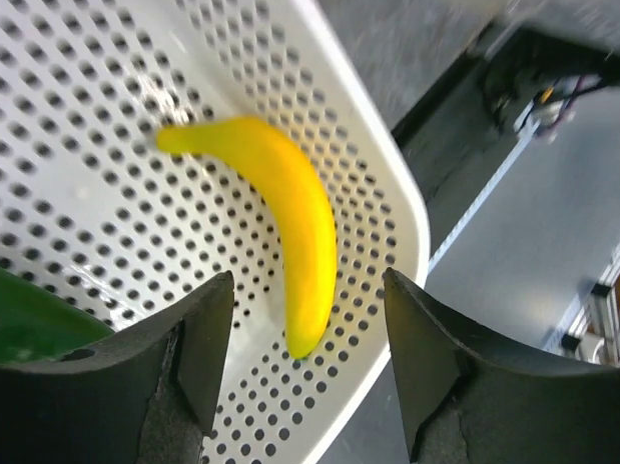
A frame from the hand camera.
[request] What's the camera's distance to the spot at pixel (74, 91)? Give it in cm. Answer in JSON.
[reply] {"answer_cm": 18.9}
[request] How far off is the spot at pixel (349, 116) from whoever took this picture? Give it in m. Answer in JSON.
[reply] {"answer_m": 0.194}
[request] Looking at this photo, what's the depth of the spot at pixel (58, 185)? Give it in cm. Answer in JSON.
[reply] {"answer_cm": 19.4}
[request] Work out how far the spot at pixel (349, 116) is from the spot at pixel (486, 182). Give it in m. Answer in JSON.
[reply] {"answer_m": 0.272}
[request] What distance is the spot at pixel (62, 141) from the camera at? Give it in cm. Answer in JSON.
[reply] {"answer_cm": 19.1}
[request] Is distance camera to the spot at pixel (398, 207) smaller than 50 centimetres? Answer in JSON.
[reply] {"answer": true}
